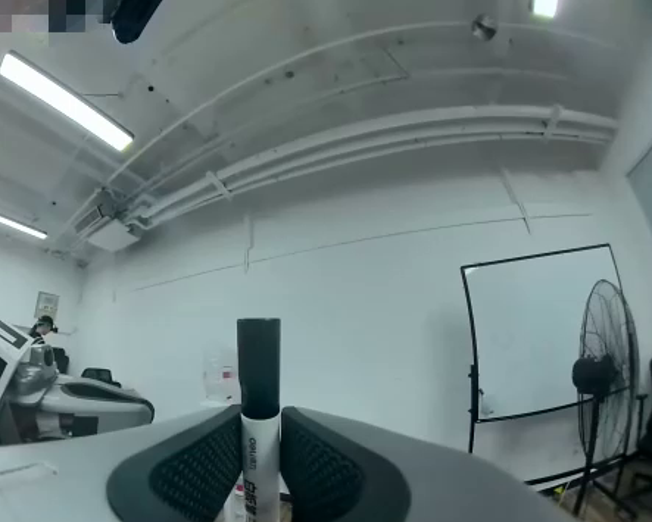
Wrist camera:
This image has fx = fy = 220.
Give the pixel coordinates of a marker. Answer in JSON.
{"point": [258, 496]}
